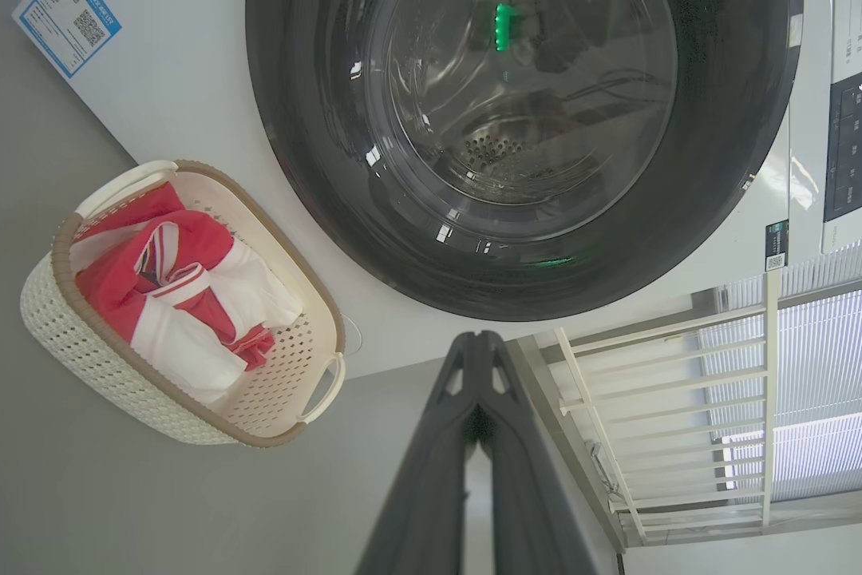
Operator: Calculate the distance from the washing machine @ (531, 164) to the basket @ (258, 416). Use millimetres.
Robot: 449 millimeters
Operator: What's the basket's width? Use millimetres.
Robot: 290 millimeters
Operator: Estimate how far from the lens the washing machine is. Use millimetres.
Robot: 448 millimeters
